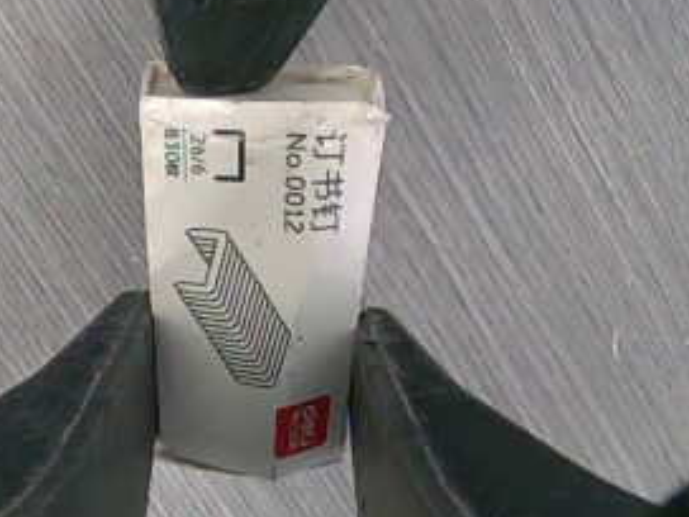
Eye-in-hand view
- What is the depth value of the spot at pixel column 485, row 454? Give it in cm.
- 8.9 cm or so.
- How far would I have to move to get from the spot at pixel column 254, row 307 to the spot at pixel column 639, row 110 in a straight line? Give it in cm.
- I get 18.3 cm.
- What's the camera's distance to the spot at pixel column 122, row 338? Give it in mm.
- Roughly 122 mm.
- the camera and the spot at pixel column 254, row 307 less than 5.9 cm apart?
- No.
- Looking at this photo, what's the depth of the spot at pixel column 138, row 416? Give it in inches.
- Its depth is about 4.8 in.
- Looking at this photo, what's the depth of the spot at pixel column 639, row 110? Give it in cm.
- 28.0 cm.
